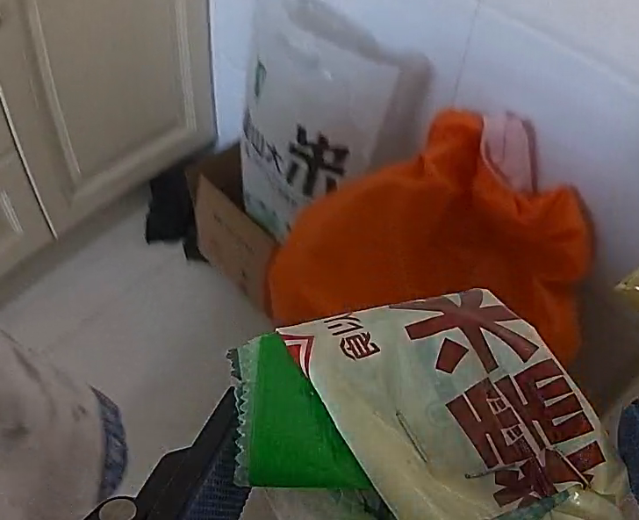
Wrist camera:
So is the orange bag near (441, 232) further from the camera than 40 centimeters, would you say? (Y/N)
Y
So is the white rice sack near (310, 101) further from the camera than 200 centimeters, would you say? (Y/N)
N
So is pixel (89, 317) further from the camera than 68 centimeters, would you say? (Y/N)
Y
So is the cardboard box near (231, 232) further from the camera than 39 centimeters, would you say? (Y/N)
Y
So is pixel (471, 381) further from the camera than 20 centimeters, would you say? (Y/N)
N
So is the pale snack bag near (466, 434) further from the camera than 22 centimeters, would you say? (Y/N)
N
